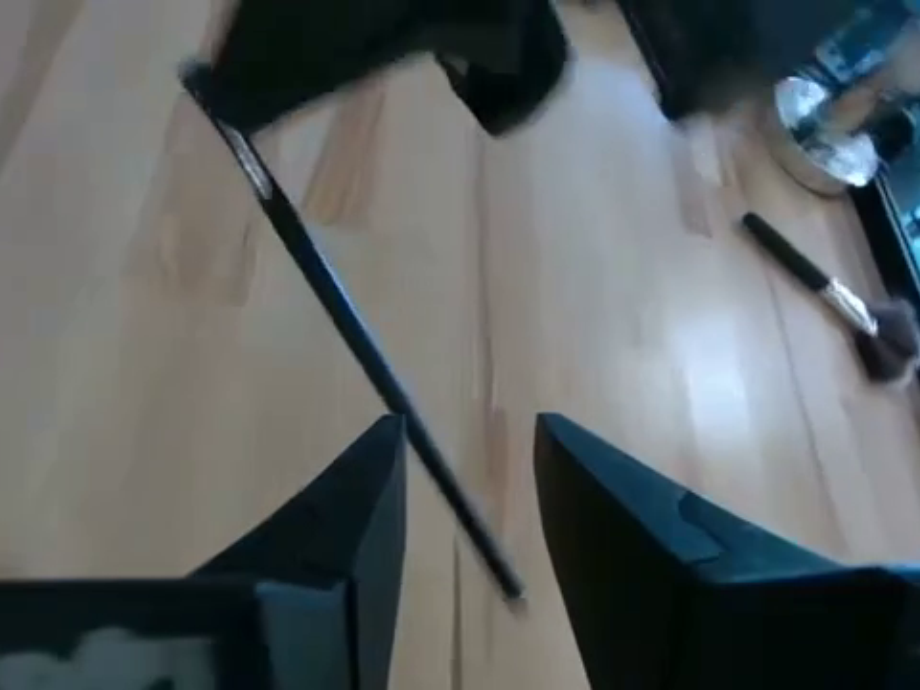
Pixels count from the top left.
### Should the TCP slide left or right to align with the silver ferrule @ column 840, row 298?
Going by the photo, right.

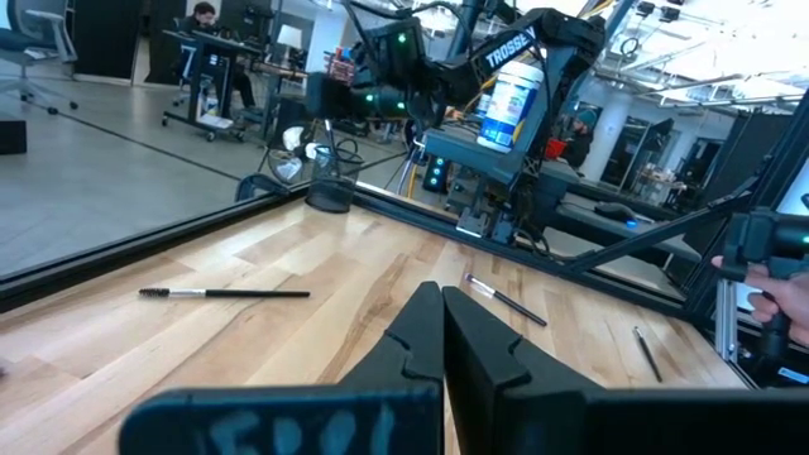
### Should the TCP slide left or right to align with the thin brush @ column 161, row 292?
Going by the photo, left.

